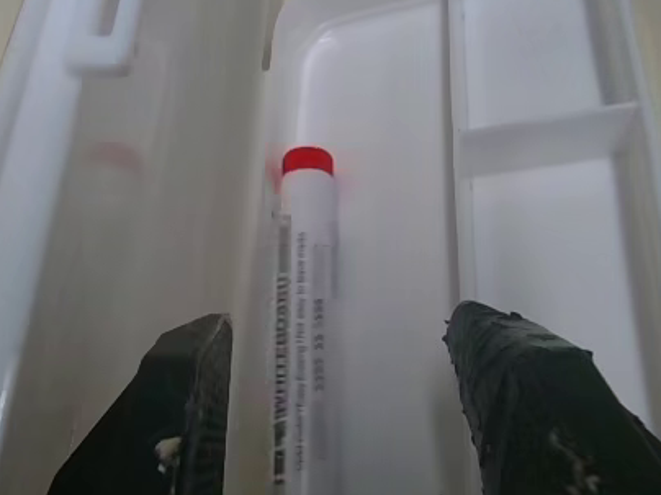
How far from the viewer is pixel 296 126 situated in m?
0.184

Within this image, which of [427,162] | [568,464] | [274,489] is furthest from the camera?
[427,162]

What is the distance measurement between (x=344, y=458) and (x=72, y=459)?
8.0 cm

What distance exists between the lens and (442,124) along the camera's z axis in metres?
0.169

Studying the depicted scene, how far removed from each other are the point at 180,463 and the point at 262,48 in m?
0.160

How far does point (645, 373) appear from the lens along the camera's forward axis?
128 mm

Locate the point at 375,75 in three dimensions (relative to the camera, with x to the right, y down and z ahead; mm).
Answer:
(12, -48, 183)

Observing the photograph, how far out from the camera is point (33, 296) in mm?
75

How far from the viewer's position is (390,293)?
152mm

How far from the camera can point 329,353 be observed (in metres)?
0.145

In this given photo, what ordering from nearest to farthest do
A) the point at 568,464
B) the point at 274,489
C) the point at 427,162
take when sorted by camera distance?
1. the point at 568,464
2. the point at 274,489
3. the point at 427,162

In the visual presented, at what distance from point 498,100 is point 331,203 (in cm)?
4.9

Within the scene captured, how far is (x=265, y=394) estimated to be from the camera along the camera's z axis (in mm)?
159

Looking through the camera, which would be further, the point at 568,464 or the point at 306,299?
the point at 306,299

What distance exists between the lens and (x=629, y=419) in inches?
2.73

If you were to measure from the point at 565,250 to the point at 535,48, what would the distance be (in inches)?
2.31

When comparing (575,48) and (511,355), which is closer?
(511,355)

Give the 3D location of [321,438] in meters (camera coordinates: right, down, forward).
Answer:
(-0.002, 0.040, 0.136)

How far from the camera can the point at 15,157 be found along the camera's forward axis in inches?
3.24

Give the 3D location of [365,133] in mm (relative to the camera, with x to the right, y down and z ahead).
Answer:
(9, -30, 175)

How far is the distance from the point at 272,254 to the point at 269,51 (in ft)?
0.238

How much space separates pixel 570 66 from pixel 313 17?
3.04 inches

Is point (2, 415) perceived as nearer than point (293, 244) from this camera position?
Yes
